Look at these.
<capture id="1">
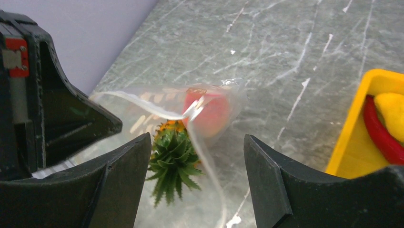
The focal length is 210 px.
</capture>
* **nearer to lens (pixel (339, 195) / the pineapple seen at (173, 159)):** pixel (339, 195)
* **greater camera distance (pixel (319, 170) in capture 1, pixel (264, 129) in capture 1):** pixel (264, 129) in capture 1
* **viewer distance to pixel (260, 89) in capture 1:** 43 cm
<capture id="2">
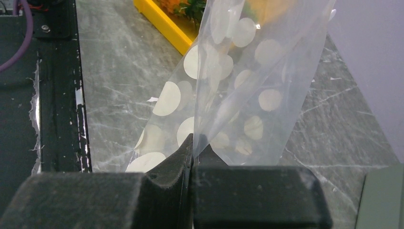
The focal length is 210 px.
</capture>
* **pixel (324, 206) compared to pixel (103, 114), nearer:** pixel (324, 206)
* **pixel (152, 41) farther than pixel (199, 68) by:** 28 cm
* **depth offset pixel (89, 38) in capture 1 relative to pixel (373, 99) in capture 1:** 20 cm
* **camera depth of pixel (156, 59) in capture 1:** 56 cm
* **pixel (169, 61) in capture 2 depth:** 43 cm
